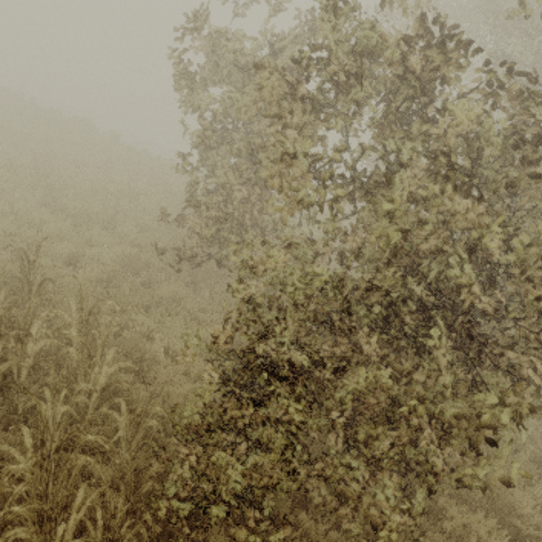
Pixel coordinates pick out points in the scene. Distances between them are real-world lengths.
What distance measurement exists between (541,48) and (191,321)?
9.50m

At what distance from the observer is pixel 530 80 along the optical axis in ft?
17.3

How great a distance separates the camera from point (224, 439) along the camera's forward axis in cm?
451

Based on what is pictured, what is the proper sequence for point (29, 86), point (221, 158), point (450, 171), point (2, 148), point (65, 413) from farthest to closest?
point (29, 86)
point (2, 148)
point (221, 158)
point (65, 413)
point (450, 171)

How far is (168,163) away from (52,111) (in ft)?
29.5

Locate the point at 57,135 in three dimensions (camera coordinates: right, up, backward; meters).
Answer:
(-8.73, 5.48, -19.10)

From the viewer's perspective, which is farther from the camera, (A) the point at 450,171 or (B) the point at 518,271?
(A) the point at 450,171

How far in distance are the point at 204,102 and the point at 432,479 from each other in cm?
607

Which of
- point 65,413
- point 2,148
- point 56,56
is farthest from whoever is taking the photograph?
point 56,56

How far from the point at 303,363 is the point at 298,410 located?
1.45ft

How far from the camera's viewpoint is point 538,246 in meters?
4.35

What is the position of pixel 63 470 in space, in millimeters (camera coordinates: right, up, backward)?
(-1821, -1748, -3978)

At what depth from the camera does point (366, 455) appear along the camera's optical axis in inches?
194

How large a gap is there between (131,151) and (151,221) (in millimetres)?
7925

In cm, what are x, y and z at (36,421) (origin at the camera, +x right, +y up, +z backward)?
(-284, -181, -545)

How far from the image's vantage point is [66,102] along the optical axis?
97.7 feet

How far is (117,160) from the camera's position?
709 inches

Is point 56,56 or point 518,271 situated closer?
point 518,271

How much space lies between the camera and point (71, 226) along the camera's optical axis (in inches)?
434

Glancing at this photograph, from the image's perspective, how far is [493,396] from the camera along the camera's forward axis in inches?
172

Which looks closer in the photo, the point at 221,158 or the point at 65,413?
the point at 65,413
